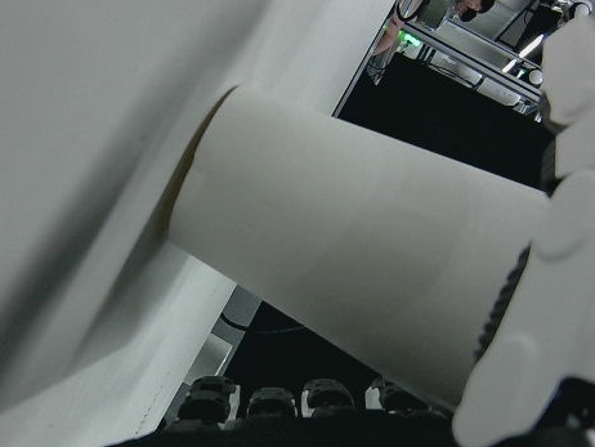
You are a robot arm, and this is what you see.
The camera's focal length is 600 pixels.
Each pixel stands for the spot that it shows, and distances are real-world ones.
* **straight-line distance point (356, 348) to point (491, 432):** 7.0 cm
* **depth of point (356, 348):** 14.9 cm
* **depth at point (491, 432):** 8.0 cm
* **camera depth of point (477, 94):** 69.1 cm
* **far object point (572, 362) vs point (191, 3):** point (191, 3)
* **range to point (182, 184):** 17.2 cm
